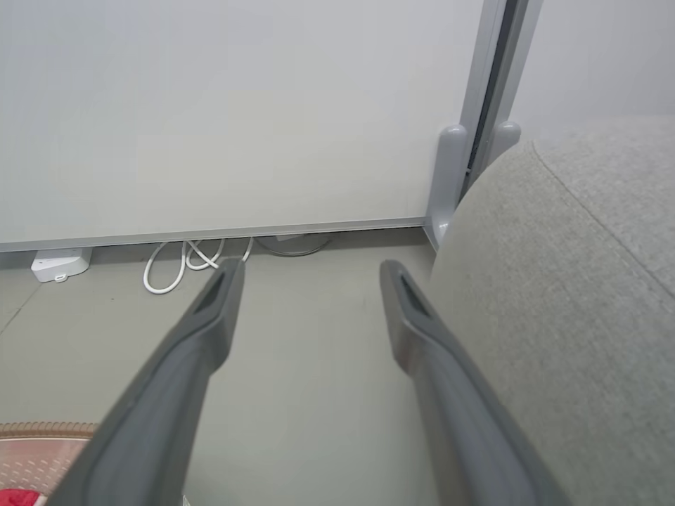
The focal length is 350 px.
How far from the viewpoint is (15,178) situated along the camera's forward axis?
49.6 centimetres

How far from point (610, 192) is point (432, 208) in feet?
1.360

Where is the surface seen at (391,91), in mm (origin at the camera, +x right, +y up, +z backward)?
(72, 220, -470)

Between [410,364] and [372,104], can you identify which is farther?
[372,104]

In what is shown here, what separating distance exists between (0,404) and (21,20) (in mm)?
504

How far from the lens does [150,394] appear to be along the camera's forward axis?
0.059 m

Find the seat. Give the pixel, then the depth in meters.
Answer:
[607, 303], 0.156 meters

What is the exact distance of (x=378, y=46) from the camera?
43.1cm

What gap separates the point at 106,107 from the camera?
443mm

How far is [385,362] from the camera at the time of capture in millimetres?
491

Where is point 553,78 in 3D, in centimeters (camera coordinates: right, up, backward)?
(29.6, 24.0, -47.8)

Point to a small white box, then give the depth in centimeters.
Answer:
(58, 265), 60.7 centimeters

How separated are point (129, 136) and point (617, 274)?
0.559 meters

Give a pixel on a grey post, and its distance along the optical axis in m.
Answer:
[451, 176], 0.562 m

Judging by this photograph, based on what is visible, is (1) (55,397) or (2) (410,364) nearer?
(2) (410,364)

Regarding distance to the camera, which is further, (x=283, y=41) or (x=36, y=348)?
(x=36, y=348)

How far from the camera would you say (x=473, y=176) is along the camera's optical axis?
57.5 cm

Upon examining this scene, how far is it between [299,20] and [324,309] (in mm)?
406

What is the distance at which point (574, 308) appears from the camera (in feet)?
0.552

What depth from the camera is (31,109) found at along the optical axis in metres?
0.433
